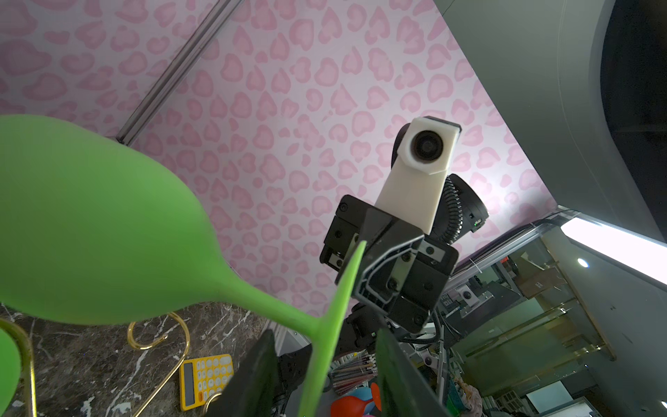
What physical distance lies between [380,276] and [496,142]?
2.381 ft

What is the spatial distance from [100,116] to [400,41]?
2.781ft

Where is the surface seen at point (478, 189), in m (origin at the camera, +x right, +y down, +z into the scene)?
(0.473, -0.054, 0.719)

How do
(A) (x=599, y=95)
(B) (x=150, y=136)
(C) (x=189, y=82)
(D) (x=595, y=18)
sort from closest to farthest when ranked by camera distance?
1. (C) (x=189, y=82)
2. (B) (x=150, y=136)
3. (D) (x=595, y=18)
4. (A) (x=599, y=95)

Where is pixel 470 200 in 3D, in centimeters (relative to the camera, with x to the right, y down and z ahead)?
(14.8, -0.7, 23.8)

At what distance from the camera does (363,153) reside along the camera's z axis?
2.392 ft

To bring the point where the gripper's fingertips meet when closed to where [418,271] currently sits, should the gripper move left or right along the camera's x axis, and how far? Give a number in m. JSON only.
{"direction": "right", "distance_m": 0.076}

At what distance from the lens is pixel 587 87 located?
164.8cm

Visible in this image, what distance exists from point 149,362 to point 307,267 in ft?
1.60

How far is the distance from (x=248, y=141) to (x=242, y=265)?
0.43m

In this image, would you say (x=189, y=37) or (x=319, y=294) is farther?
(x=319, y=294)

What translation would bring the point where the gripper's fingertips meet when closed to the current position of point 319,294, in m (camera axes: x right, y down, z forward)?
(-0.025, 0.254, 0.785)

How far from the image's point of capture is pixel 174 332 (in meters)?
0.54

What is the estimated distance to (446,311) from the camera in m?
0.79

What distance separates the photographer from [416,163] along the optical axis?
0.18m

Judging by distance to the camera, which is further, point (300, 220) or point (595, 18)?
point (595, 18)

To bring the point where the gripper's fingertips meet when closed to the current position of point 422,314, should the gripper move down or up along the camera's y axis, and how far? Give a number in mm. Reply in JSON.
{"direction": "down", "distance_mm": 26}

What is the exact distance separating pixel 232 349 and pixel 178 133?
2.117ft

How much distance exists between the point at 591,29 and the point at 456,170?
5.429 feet

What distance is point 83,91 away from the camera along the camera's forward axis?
55.1 cm

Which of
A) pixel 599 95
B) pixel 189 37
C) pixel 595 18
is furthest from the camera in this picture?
pixel 599 95

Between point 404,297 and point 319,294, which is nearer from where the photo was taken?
point 404,297

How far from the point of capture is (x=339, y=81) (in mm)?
678

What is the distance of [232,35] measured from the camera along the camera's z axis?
66.9cm

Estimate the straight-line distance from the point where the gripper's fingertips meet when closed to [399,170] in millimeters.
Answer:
136

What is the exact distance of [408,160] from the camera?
17.7cm

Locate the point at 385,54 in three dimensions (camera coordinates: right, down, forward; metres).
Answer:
(0.165, -0.402, 0.649)
